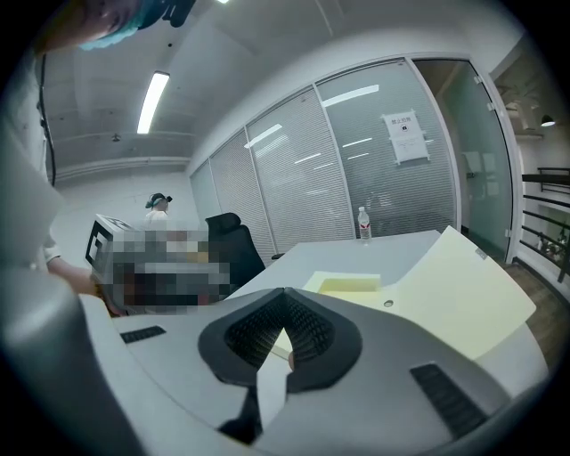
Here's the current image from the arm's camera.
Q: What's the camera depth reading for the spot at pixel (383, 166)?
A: 1.00m.
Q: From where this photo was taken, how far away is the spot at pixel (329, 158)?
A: 1.23m.
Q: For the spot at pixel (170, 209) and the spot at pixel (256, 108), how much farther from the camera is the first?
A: 0.93m.
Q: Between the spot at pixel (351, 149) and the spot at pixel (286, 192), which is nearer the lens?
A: The spot at pixel (351, 149).
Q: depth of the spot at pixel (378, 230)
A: 1.17m.
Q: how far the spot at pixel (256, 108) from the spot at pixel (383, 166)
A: 1.72m.
